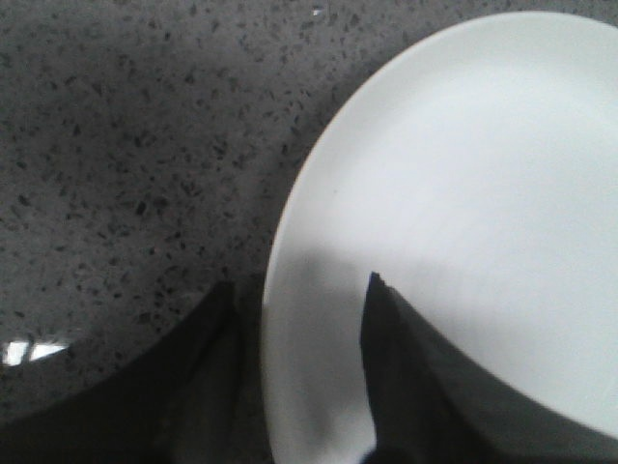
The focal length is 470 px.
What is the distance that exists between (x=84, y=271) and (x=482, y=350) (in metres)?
0.12

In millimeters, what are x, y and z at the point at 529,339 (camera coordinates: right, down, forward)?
(71, 42, 154)

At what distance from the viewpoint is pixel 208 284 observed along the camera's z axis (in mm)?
131

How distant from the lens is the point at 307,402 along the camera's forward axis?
0.13 metres

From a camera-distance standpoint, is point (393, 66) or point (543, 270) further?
point (543, 270)

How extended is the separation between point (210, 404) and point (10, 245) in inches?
2.71

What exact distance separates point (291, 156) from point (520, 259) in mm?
83

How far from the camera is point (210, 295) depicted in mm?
112

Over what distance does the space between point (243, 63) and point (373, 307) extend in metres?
0.08

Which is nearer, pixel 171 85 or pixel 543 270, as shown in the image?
pixel 171 85

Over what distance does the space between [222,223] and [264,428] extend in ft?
0.19

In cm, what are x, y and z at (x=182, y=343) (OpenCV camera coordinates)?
(-2.4, 2.5, 8.9)

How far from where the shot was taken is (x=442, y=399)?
74 mm

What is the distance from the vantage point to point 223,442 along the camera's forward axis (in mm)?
107

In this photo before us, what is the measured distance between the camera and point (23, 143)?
0.12m

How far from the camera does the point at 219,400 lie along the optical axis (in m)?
0.10

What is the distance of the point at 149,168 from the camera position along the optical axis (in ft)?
0.42

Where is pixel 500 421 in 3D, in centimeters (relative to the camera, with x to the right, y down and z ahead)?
(2.7, 2.9, 6.6)

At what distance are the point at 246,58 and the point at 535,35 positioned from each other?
3.51 inches

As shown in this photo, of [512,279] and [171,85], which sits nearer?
[171,85]

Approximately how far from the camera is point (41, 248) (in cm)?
12.1
